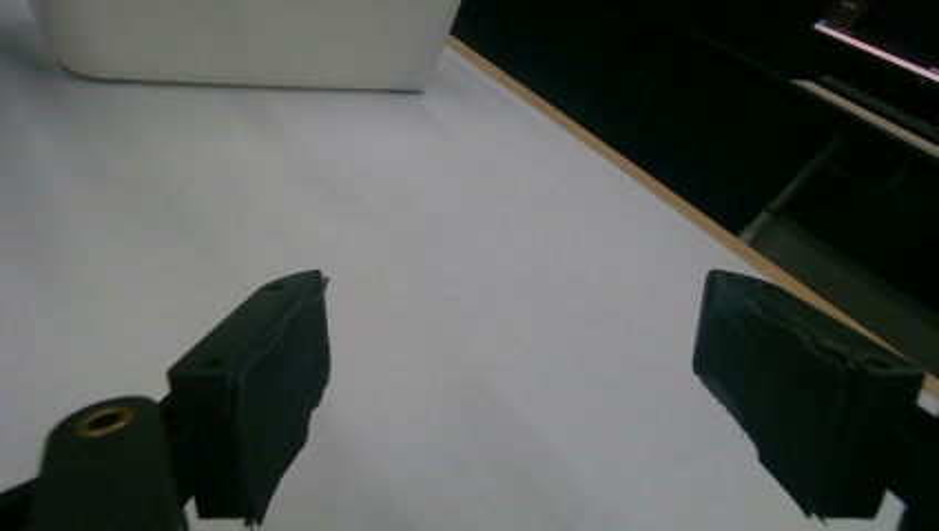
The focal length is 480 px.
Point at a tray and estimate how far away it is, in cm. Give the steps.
Position in the image: (244, 43)
Opposite edges: (47, 46), (444, 46)
Size in the image = 444 - 47 = 397 px
True size ~ 26.0 cm
Distance from the camera = focal length * true size / size in the image = 480 * 26.0 / 397 = 31.4 cm
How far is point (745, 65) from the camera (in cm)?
98.4
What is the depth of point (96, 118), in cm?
24.9
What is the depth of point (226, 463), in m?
0.06
